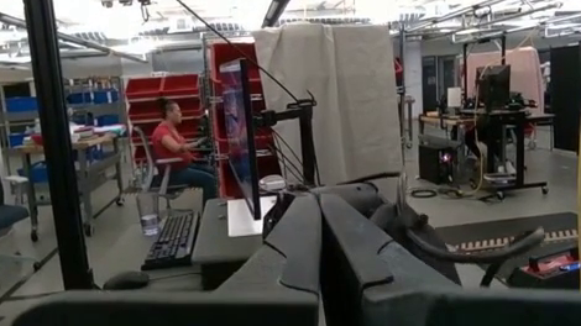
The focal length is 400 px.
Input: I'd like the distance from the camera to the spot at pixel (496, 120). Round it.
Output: 4.44 meters
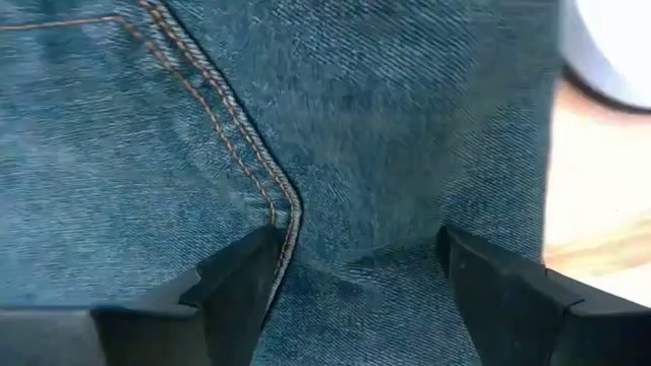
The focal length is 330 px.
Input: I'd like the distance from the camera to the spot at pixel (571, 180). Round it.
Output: 0.17 meters
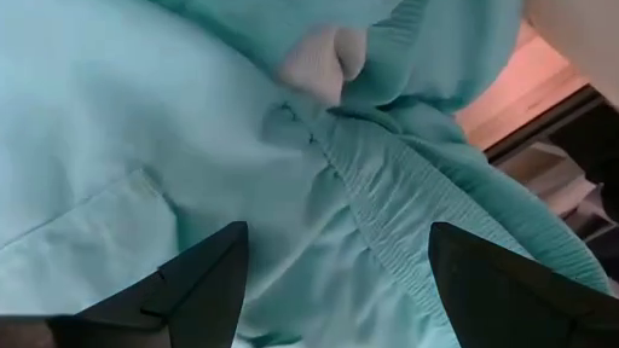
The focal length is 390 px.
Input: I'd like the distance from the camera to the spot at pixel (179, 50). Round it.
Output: 0.11 meters
